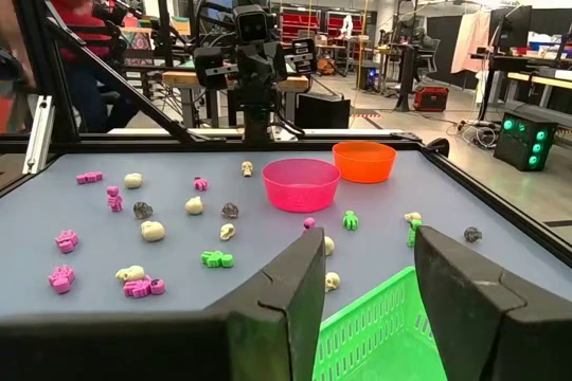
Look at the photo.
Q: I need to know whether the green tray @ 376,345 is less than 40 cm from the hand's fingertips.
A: Yes
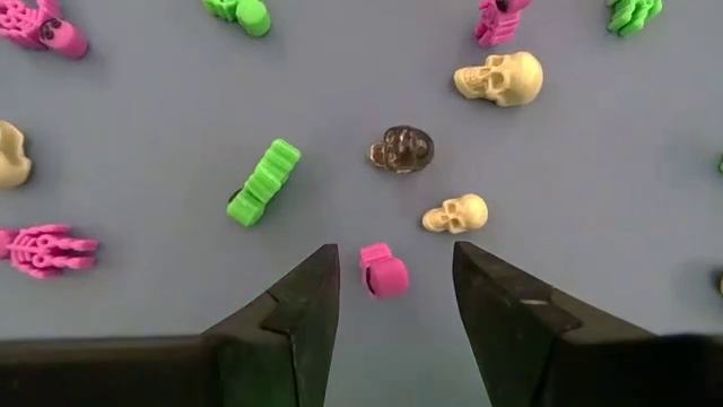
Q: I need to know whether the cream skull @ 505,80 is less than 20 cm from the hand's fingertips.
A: Yes
